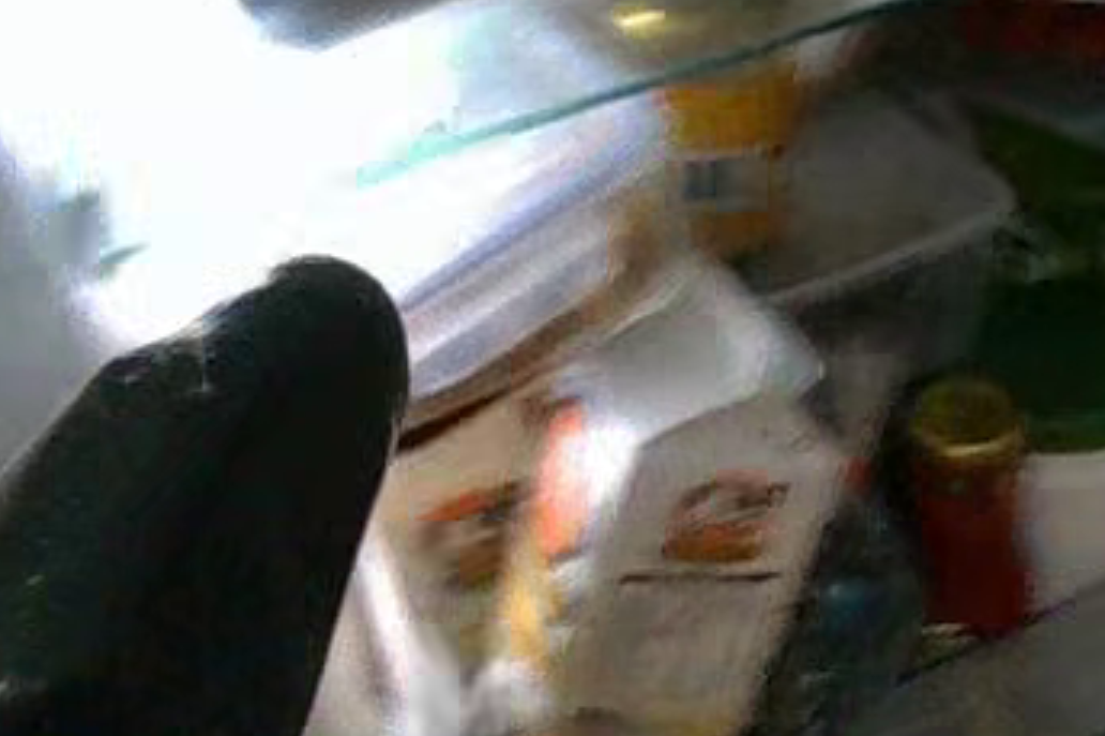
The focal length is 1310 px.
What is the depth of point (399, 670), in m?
0.460
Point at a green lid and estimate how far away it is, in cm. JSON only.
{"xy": [1093, 422], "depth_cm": 45.4}
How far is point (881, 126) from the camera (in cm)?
50.6
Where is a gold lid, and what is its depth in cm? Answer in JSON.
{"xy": [968, 416], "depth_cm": 43.7}
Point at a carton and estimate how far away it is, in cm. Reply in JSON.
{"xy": [656, 567], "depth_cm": 38.2}
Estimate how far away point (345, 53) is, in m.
0.327
